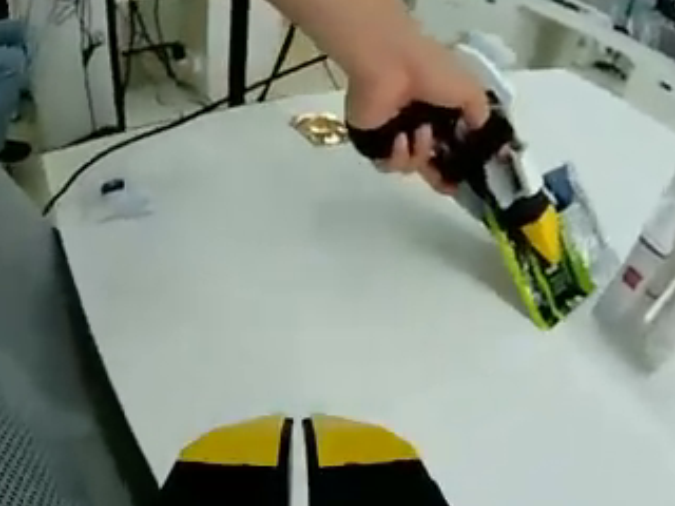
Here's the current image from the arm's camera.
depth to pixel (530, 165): 29.7 centimetres
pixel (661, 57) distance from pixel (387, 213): 316.8 centimetres
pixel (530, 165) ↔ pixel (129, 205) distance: 31.9 centimetres
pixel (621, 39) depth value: 233.6 centimetres
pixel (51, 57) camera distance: 134.2 centimetres
